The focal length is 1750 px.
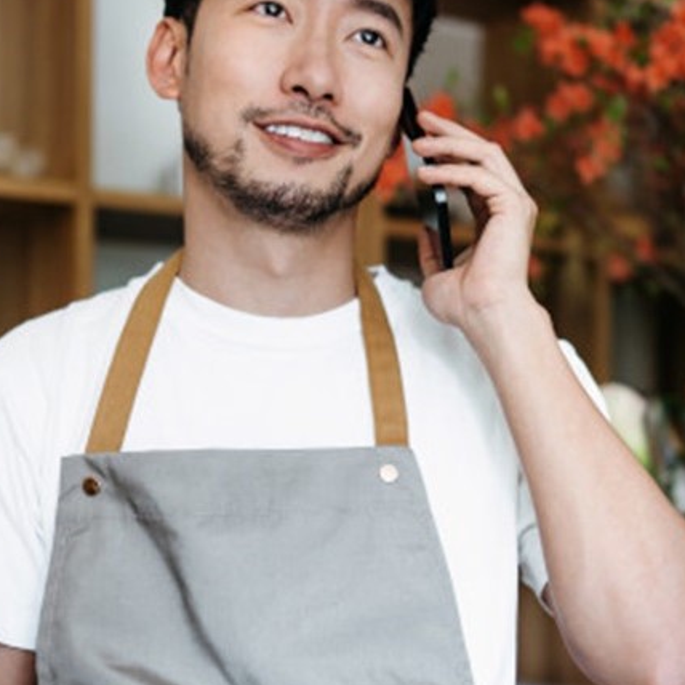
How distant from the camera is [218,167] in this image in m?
1.56

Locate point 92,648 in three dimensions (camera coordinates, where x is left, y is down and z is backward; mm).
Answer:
(198, 243, -1378)

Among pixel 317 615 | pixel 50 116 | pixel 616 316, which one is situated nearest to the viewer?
pixel 317 615

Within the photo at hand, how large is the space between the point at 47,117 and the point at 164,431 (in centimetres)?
153

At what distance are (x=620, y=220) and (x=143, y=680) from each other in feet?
7.27

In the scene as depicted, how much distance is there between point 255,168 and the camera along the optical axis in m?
1.54

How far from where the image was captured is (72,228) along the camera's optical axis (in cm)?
277

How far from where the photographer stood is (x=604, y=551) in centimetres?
138

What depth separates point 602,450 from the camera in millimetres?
1415

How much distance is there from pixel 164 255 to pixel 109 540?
1864 mm

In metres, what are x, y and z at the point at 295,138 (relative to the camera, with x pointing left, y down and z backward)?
(0.04, -0.18, -1.54)

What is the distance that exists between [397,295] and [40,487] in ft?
1.27

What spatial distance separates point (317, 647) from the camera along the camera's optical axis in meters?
1.37

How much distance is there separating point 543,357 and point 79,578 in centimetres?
42

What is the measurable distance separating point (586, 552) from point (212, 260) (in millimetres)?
439

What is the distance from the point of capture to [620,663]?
1.39 m

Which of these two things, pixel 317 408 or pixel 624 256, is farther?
pixel 624 256

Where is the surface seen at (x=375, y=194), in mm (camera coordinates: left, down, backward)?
(-56, -252, -2988)

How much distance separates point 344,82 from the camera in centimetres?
154

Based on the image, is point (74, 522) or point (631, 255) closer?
point (74, 522)

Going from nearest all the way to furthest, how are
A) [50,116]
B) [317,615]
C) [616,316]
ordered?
[317,615]
[50,116]
[616,316]

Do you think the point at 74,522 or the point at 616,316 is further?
the point at 616,316

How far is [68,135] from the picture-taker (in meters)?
2.84
